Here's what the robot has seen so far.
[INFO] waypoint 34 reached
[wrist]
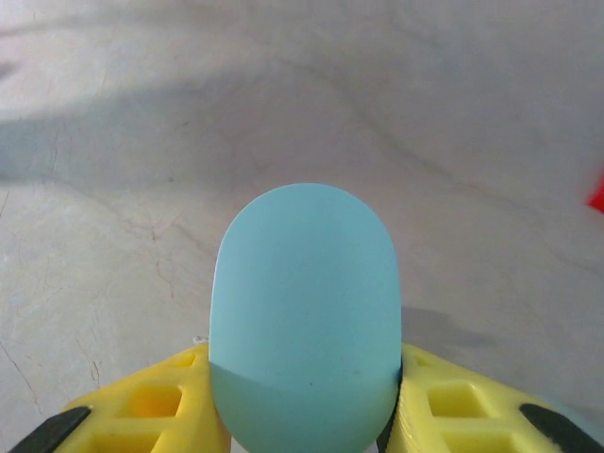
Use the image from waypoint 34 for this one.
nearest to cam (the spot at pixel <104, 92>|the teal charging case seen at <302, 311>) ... teal charging case seen at <302, 311>
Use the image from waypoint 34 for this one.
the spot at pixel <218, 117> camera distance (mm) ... 343
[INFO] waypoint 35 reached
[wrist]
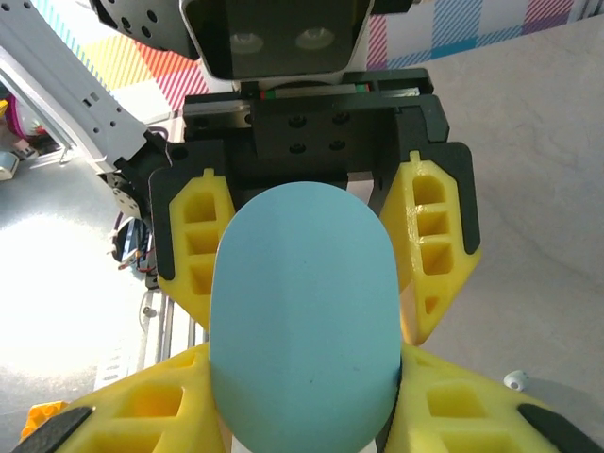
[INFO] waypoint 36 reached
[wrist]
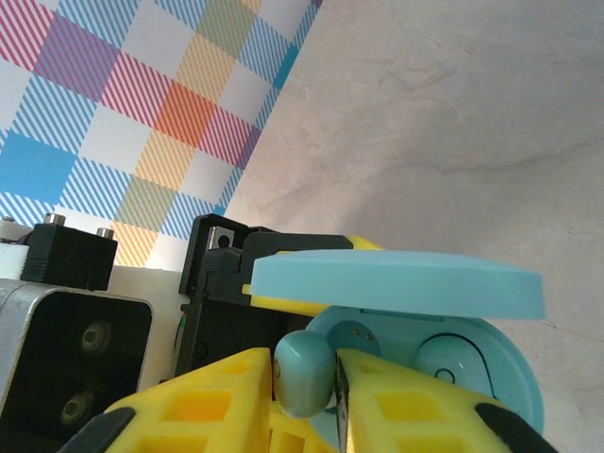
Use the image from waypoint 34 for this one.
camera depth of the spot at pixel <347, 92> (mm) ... 351
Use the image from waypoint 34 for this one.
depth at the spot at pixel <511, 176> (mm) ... 305
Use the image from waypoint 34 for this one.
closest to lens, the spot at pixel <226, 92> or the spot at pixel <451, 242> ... spot at pixel <451, 242>
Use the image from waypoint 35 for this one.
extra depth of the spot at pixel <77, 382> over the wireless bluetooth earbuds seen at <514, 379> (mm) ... 109
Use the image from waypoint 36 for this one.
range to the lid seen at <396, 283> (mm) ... 59
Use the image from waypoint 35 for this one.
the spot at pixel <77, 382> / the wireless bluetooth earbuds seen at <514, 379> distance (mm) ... 455
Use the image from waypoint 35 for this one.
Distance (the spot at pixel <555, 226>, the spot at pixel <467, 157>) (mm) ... 366
